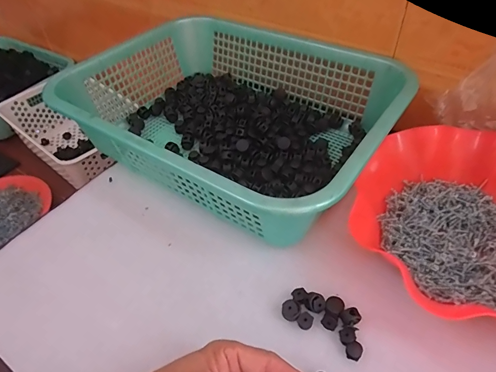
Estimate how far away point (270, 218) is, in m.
0.409
